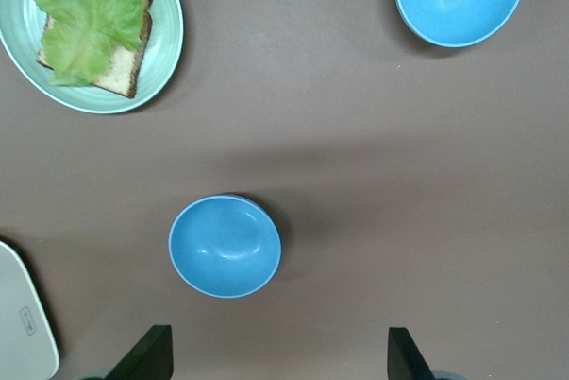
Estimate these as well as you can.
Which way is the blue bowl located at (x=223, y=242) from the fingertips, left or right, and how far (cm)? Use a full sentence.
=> To be in line with the blue bowl located at (x=223, y=242), the fingertips should slide 9.9 centimeters left.
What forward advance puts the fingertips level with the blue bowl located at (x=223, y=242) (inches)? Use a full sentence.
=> Measured along the approach axis, the fingertips are short of the blue bowl located at (x=223, y=242) by 12.6 inches.
